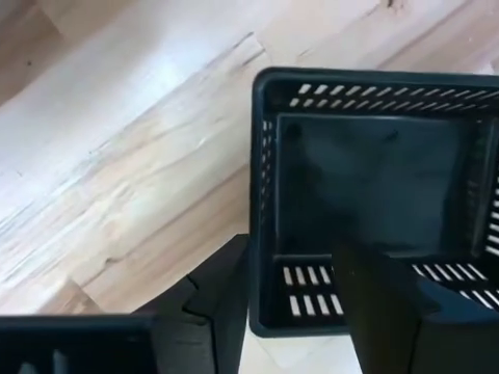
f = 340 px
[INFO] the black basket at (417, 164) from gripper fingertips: 119 mm.
